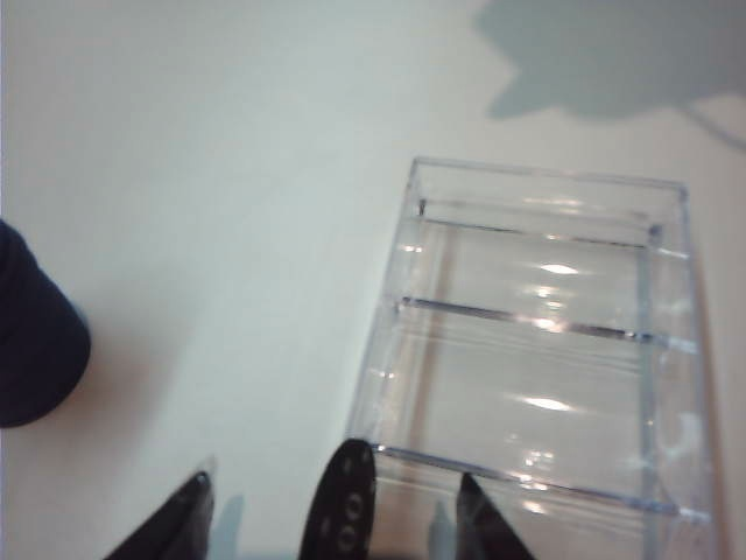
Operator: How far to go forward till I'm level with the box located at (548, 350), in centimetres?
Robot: Estimated 5.7 cm.
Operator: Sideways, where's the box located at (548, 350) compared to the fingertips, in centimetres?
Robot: Maybe 5.5 cm right.
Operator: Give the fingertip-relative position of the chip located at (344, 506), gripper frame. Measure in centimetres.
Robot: Head 0.2 cm right, 1.0 cm down and 0.5 cm forward.
